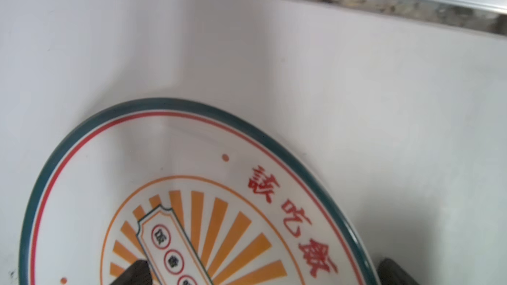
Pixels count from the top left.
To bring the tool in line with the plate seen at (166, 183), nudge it left.
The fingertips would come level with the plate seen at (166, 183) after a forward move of 3 centimetres.
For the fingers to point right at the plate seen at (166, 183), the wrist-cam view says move up.
